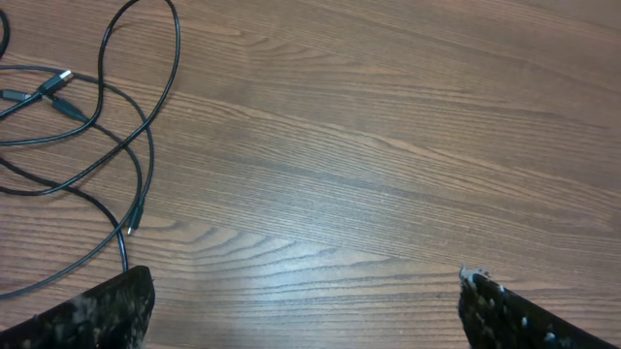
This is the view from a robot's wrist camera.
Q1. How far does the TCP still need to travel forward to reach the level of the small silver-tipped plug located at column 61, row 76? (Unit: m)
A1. Approximately 0.306 metres.

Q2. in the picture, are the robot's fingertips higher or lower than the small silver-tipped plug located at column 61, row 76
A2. Lower.

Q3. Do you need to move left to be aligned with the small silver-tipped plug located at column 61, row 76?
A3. Yep.

